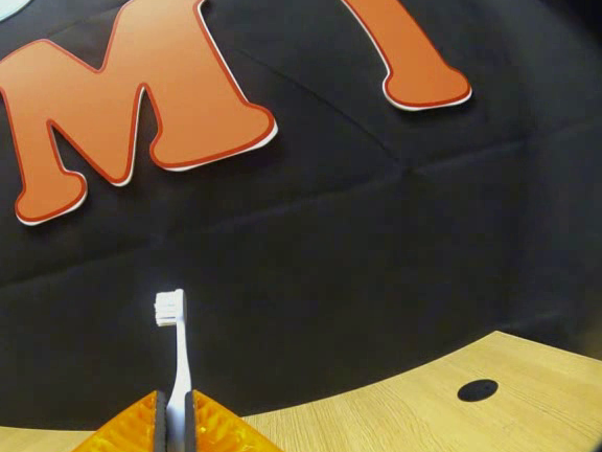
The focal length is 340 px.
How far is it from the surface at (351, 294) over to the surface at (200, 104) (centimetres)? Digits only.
31

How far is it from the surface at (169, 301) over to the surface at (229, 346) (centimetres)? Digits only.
25

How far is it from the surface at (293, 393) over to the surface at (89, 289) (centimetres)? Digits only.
32

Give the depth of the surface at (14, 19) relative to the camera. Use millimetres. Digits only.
284

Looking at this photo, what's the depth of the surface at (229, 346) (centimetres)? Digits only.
39

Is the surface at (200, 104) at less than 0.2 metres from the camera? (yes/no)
No.

